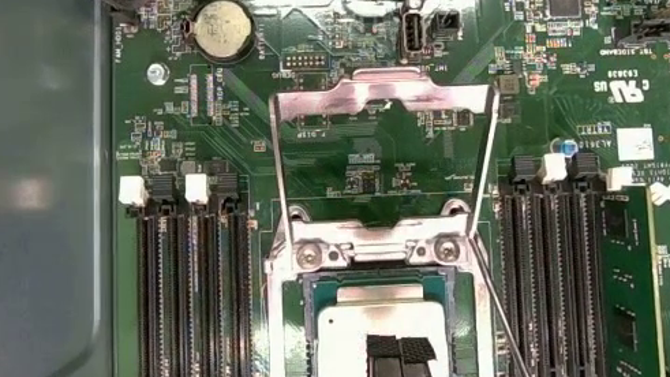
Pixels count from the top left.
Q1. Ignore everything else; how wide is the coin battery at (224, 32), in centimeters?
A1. About 2.4 centimeters across.

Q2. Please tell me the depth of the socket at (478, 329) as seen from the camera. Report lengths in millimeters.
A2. Approximately 184 millimeters.

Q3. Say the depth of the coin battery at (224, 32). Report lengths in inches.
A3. Depth: 7.3 inches.

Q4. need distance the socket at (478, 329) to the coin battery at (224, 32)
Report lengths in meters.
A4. The distance is about 0.134 meters.

